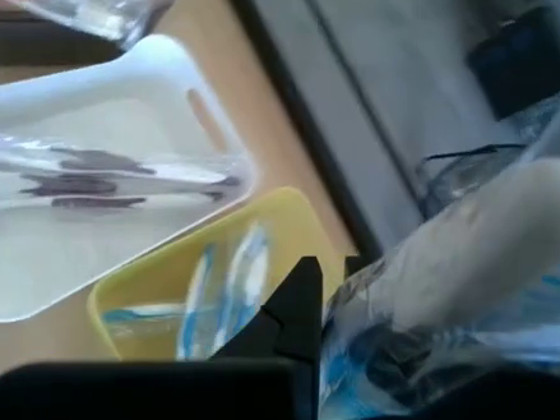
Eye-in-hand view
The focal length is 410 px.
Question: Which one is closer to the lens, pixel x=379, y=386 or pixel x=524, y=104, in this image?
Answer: Of pixel x=379, y=386 and pixel x=524, y=104, the camera is closer to pixel x=379, y=386.

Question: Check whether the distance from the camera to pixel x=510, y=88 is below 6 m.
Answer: Yes.

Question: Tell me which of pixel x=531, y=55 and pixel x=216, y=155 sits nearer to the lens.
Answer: Out of pixel x=531, y=55 and pixel x=216, y=155, closest to the camera is pixel x=216, y=155.

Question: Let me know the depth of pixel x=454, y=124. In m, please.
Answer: Along the camera's viewing axis, pixel x=454, y=124 is 2.24 m out.

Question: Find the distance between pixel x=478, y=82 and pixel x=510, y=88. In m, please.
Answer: Measured point to point, pixel x=478, y=82 and pixel x=510, y=88 are 0.20 m apart.

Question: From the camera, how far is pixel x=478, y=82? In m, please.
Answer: Seen from the camera, pixel x=478, y=82 lies at a depth of 2.52 m.

